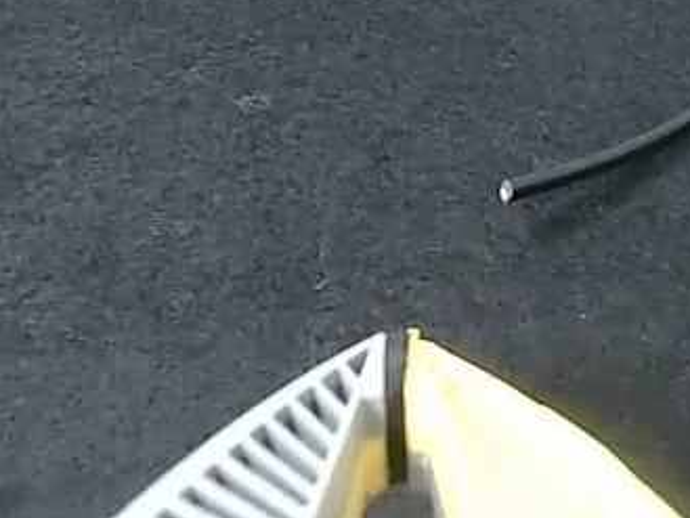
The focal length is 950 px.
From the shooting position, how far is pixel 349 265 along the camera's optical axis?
17.1 centimetres

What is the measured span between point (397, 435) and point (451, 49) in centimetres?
10.0

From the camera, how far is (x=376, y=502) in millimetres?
146

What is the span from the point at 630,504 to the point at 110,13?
16.6 centimetres

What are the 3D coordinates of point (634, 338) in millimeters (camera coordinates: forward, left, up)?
(155, -48, -13)

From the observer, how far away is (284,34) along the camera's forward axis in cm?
20.4

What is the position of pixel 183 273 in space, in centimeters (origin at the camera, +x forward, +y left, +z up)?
(17.5, 2.9, -0.3)

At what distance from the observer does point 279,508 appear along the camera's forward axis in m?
0.099

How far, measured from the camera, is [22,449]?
16.2cm

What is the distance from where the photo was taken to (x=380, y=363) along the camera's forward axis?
0.123 m

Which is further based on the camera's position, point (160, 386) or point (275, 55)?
point (275, 55)

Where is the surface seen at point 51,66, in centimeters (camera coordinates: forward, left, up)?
(20.9, 6.2, 4.1)

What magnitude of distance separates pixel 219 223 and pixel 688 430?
0.298 ft

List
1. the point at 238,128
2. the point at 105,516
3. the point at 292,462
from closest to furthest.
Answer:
the point at 292,462, the point at 105,516, the point at 238,128

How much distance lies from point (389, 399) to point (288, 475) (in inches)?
0.88

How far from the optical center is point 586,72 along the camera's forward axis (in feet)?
0.613

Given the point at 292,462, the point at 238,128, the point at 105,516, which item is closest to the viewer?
the point at 292,462

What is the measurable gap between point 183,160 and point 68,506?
68 mm

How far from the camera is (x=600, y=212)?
169mm

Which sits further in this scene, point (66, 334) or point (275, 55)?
point (275, 55)

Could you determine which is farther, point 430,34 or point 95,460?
point 430,34

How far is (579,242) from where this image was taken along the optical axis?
0.167 m

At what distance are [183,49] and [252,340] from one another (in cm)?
7.4
